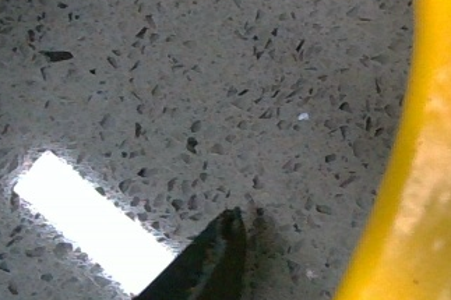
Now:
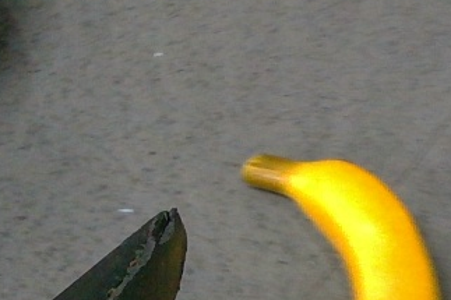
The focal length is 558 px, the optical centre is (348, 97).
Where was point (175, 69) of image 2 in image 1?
out of view
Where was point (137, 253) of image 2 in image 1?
on the gripper
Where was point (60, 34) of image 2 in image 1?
out of view
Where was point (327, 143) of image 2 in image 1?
out of view
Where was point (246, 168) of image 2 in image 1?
out of view
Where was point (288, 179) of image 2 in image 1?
out of view
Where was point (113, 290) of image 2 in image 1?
on the gripper
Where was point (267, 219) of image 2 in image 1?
out of view
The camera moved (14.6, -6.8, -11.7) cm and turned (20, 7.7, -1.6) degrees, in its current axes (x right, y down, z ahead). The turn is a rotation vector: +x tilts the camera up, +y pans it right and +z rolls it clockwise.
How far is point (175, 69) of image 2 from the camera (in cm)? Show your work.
In image 1: out of view, so can't triangulate
Depth by eye ~ 32.6 cm
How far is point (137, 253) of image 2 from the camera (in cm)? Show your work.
In image 1: it moves with the camera, so can't triangulate
Depth by eye ~ 8.5 cm
